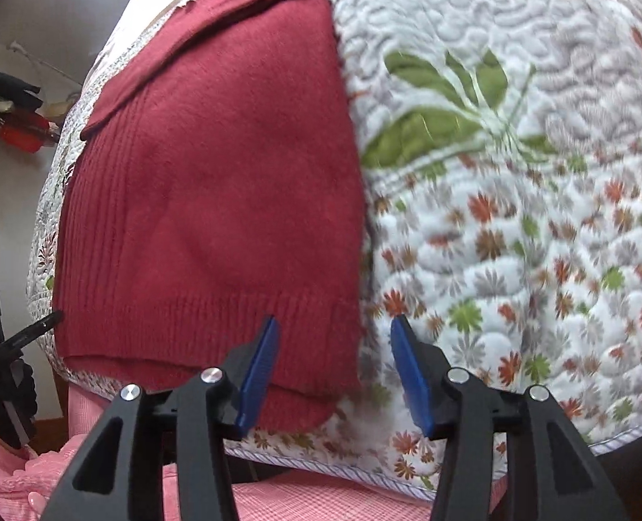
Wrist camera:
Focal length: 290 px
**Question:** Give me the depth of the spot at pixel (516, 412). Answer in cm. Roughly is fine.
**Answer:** About 6 cm from the camera.

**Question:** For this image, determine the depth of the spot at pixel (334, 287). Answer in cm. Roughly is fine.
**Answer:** Depth: 14 cm.

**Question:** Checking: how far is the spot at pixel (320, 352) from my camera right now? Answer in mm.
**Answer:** I'd say 133 mm.

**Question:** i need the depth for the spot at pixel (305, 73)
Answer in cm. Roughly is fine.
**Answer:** Somewhere near 17 cm.

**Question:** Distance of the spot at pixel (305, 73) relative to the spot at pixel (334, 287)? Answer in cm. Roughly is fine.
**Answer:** About 15 cm apart.

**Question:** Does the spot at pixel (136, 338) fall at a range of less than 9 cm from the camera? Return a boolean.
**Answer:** False

